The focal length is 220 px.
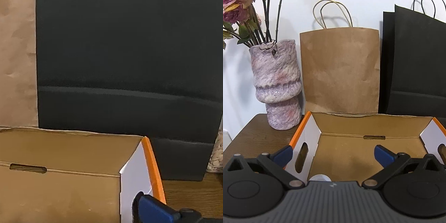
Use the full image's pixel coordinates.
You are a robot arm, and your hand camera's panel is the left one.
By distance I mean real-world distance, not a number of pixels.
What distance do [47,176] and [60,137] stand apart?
0.063m

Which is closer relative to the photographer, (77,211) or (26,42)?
(77,211)

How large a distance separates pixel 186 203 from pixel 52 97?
23.0 cm

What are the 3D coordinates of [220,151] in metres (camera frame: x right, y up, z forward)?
(0.177, -0.057, 0.327)

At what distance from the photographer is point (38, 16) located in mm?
246

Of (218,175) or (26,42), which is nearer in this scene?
(26,42)

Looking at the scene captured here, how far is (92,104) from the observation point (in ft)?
0.938

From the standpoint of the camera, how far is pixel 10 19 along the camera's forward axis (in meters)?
0.289

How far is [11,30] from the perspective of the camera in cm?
29.3

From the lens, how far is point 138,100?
285 mm

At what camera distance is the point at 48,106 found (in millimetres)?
285

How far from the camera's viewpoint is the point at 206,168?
1.128ft

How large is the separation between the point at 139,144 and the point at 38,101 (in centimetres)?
14.3

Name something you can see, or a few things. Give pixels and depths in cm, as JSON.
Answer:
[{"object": "box", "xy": [155, 166], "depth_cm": 22.8}]

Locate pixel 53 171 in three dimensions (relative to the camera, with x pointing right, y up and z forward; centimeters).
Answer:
(-8.4, -8.7, 31.1)

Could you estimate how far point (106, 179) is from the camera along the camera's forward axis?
1.011 feet

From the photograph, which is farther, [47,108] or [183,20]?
[47,108]

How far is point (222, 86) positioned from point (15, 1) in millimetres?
311
